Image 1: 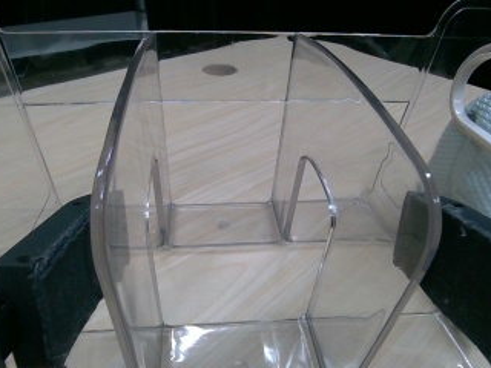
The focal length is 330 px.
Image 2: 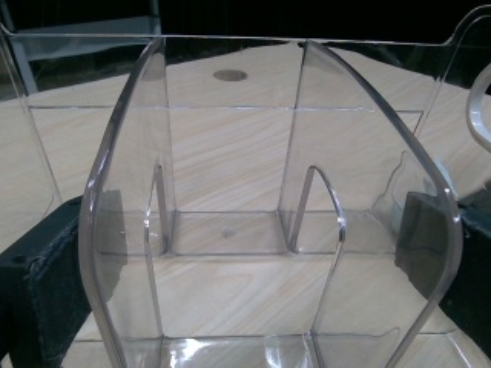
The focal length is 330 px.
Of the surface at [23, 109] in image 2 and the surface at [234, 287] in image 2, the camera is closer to the surface at [23, 109] in image 2.
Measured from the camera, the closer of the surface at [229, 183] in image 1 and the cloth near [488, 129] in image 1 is the cloth near [488, 129] in image 1.
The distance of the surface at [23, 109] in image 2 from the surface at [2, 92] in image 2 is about 0.5 inches.
